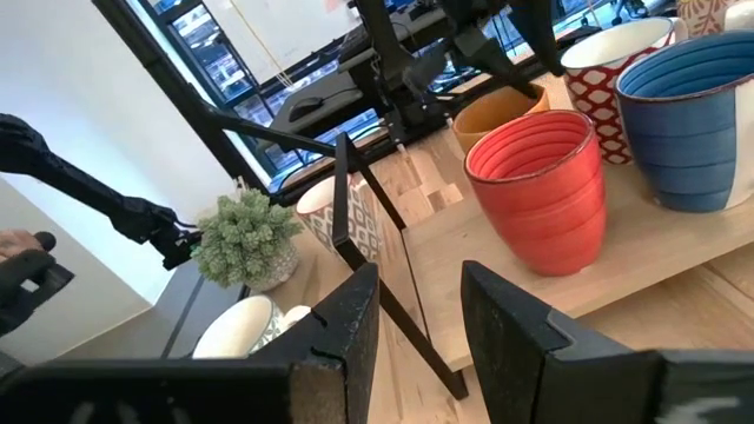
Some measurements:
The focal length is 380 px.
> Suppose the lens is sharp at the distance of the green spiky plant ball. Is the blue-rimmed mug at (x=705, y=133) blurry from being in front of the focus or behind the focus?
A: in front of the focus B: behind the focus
A: in front of the focus
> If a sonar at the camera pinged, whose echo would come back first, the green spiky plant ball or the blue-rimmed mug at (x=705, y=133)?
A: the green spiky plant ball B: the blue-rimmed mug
B: the blue-rimmed mug
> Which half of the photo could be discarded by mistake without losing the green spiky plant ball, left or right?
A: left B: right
B: right
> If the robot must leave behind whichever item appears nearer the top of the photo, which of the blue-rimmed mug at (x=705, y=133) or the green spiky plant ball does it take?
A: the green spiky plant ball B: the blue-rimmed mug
A: the green spiky plant ball
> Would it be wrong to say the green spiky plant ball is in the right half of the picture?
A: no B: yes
B: yes
